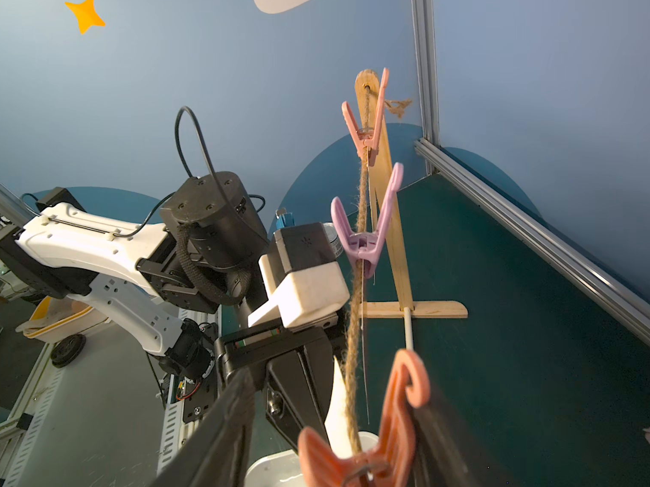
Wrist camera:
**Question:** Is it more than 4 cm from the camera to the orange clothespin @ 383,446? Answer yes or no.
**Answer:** yes

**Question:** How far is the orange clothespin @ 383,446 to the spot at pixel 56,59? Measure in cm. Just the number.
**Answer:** 74.7

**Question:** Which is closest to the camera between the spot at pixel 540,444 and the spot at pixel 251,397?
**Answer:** spot at pixel 251,397

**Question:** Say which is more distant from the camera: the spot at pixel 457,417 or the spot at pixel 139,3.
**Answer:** spot at pixel 139,3

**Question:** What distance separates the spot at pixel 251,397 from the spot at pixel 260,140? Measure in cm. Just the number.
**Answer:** 66.6

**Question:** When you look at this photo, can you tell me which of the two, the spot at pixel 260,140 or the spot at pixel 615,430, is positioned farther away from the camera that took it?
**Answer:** spot at pixel 260,140

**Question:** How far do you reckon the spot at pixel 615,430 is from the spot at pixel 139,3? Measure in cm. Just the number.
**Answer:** 98.4

